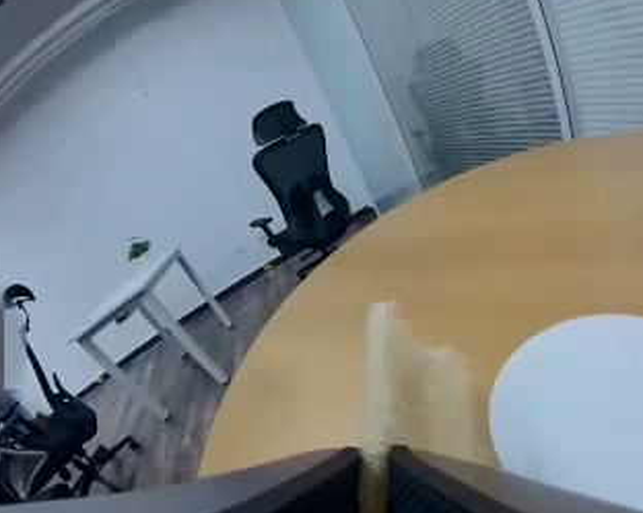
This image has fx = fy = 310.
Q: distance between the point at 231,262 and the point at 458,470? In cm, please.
299.5 cm.
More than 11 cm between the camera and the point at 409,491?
No.
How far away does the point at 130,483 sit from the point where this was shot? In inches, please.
57.1 in.
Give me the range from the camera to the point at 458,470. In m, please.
0.071 m.
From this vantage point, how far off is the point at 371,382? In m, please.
0.107 m.
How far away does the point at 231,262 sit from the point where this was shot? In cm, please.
293.4 cm.
